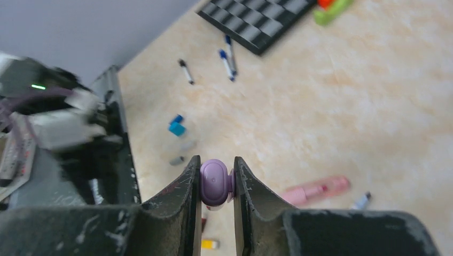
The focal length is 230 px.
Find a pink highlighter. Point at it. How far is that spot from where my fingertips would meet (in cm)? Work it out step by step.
Where the fingertips would meet: pixel (220, 161), depth: about 14.9 cm
Pink highlighter: pixel (299, 194), depth: about 33.6 cm
Forward = object depth - fingertip depth = 33.6 - 14.9 = 18.7 cm
Right of the fingertips: about 11.0 cm
Down from the fingertips: about 7.5 cm
Distance = sqrt(forward^2 + right^2 + down^2) = sqrt(18.7^2 + 11.0^2 + 7.5^2) = 23.0 cm
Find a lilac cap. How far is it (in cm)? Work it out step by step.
Pixel: (211, 178)
Edges: (201, 182), (231, 182)
Span in the image = 231 - 201 = 30 px
Actual span: about 1.3 cm
Depth = focal length * actual span / span in the image = 230 * 1.3 / 30 = 10.0 cm
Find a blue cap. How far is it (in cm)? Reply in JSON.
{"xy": [177, 128], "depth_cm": 50.8}
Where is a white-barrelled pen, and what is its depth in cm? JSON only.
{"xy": [222, 53], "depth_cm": 56.0}
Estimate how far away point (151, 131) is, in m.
0.577
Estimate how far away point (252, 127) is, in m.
0.441
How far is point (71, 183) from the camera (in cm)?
28.6
